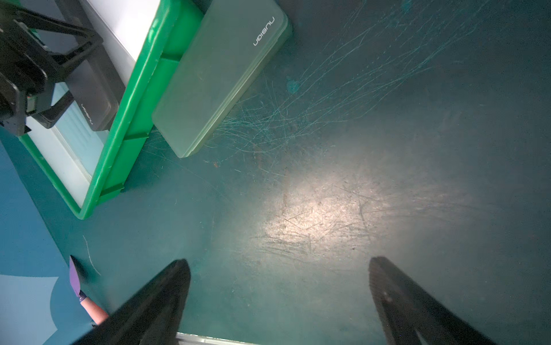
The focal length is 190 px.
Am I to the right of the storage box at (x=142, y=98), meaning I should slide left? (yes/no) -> yes
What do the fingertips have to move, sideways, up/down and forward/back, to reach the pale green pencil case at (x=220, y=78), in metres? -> left by 0.059, up by 0.073, forward by 0.156
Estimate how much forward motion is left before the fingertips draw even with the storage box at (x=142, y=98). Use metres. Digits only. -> 0.170
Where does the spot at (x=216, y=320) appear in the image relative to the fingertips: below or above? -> below
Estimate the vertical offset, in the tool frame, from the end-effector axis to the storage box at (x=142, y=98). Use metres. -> up by 0.052
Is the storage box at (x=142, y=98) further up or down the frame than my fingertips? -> up
